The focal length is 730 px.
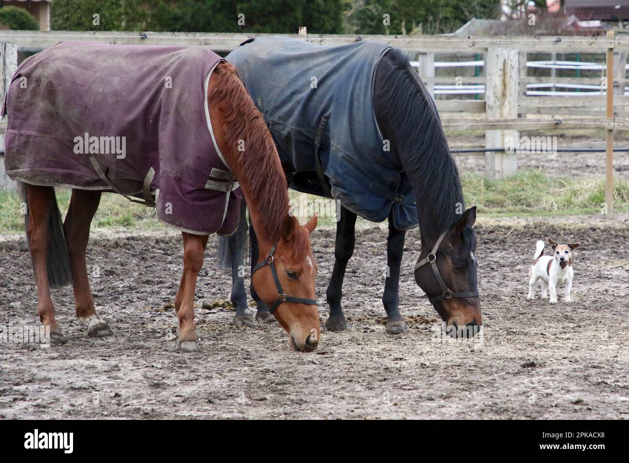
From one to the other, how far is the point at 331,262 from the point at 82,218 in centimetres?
250

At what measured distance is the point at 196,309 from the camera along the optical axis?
5410 millimetres

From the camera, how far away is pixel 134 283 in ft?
19.7

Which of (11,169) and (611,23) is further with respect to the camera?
(611,23)

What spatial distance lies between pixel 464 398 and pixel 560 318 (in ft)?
6.36

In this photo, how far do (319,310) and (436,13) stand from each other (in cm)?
2326

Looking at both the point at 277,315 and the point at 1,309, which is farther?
the point at 1,309

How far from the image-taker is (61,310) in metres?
5.27

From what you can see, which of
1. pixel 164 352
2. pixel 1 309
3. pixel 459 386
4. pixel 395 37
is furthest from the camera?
pixel 395 37

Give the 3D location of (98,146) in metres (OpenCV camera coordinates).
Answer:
(-1.27, -0.50, 4.30)

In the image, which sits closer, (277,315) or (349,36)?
(277,315)

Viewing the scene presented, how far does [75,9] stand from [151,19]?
81.7 inches

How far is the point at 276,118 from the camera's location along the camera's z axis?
4.88 meters

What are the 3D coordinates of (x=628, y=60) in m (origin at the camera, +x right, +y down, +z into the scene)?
(9.17, -4.98, 21.34)

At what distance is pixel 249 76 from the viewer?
5.09 meters

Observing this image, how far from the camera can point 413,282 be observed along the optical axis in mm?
6191

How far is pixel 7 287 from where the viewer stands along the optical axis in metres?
5.74

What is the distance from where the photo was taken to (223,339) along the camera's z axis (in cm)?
459

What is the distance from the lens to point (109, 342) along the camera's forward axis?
177 inches

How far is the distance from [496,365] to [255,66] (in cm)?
260

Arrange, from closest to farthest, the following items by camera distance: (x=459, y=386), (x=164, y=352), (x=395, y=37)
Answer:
(x=459, y=386) → (x=164, y=352) → (x=395, y=37)

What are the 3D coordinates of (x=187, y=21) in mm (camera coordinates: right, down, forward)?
(-2868, -4754, 16578)

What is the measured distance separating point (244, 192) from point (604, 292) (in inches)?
126
